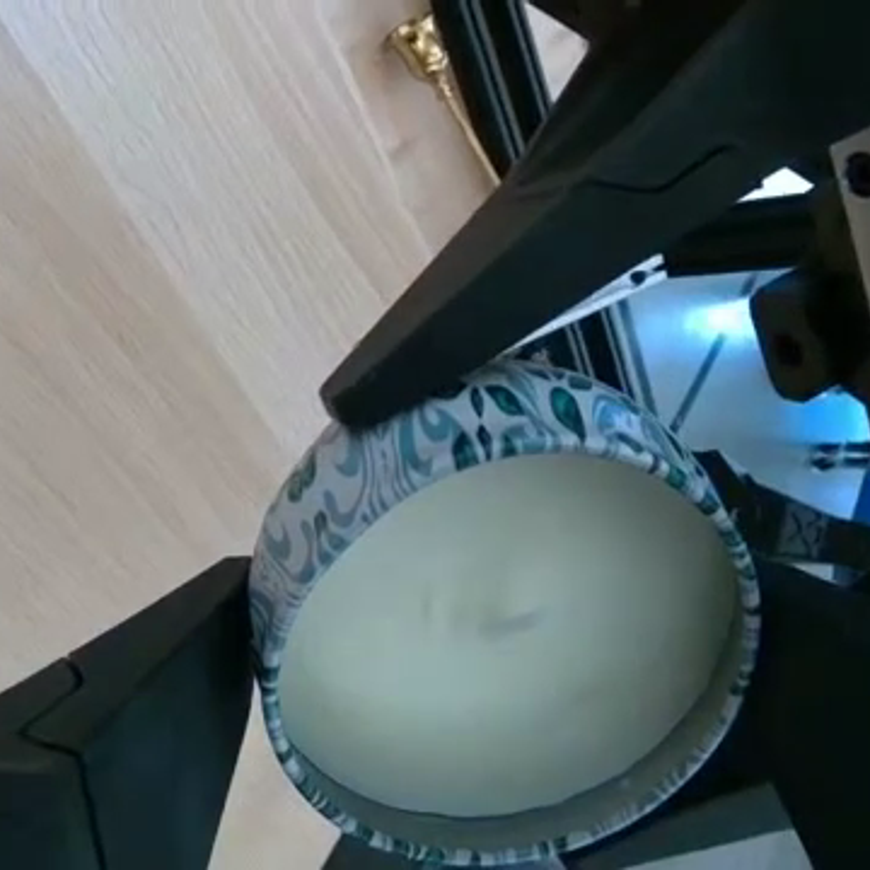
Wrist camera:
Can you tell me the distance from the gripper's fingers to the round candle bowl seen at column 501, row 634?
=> Roughly 1.5 cm.
